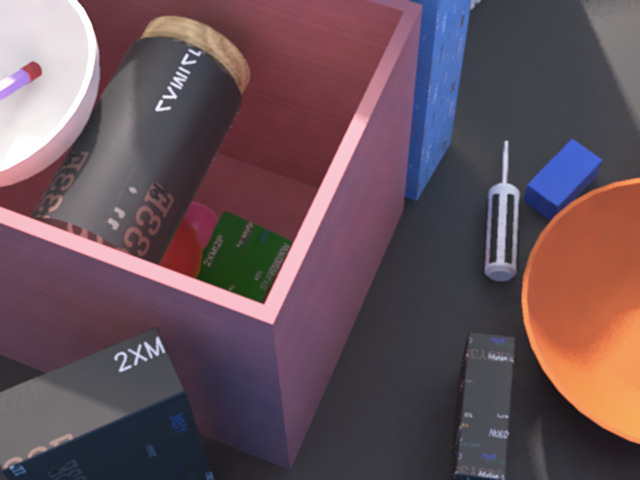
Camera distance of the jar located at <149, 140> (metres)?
0.645 metres
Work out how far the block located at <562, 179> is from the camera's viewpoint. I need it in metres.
0.815 metres
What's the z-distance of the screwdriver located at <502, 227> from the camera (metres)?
0.798 metres
